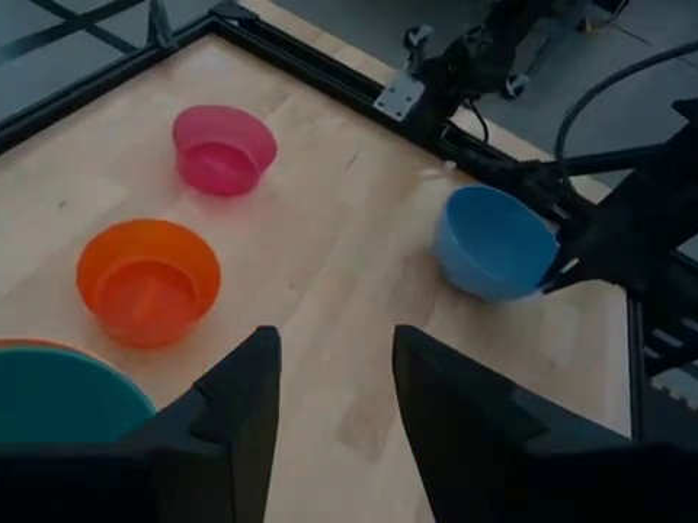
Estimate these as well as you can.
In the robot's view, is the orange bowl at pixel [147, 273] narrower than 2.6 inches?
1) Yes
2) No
2
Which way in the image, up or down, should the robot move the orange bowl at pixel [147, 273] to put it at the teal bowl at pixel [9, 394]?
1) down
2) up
1
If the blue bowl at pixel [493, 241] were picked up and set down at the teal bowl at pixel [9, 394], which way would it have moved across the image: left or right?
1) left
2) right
1
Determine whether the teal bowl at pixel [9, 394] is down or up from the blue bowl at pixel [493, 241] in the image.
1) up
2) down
2
